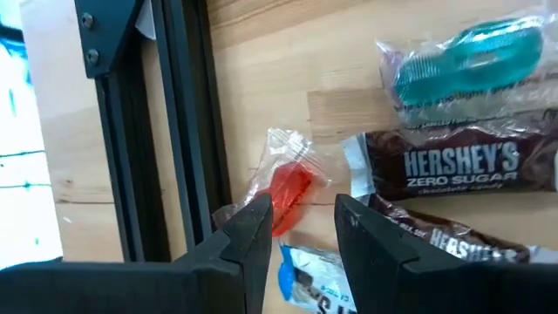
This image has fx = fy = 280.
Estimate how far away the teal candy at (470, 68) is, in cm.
9.8
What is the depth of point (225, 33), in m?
0.153
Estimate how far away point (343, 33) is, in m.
0.127
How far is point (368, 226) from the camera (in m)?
0.077
